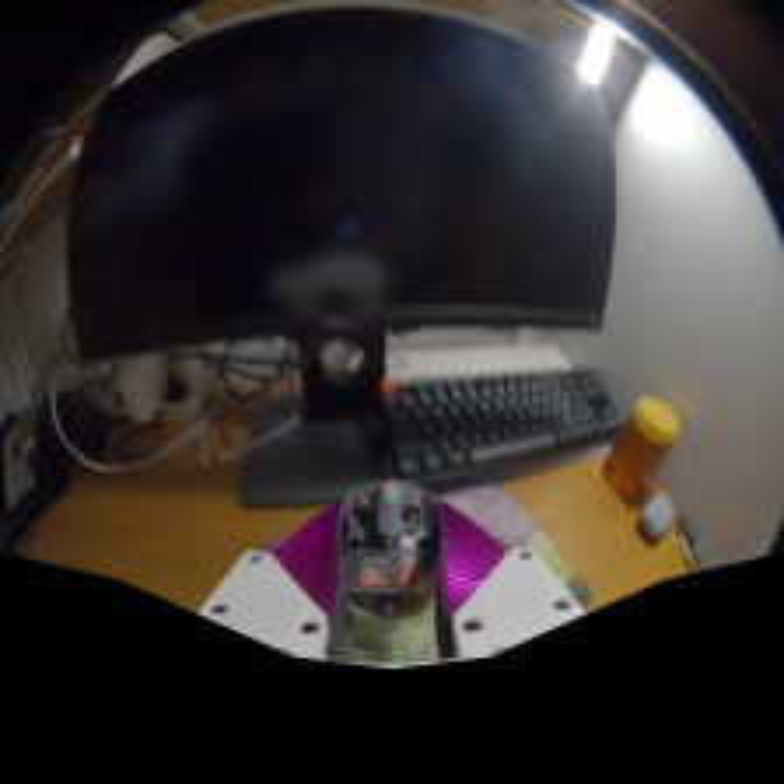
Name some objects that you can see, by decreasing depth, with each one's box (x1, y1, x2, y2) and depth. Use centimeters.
white cable: [217, 416, 301, 466], 37.4 cm
black keyboard: [385, 371, 620, 480], 32.3 cm

